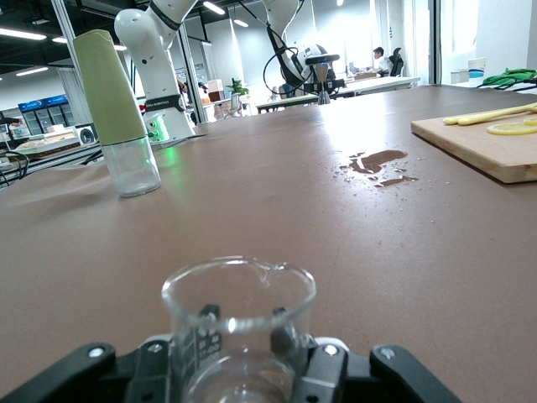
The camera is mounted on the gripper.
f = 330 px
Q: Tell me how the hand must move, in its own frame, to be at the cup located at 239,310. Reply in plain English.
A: 0.006 metres to the left, 0.002 metres up and 0.008 metres forward in the gripper frame.
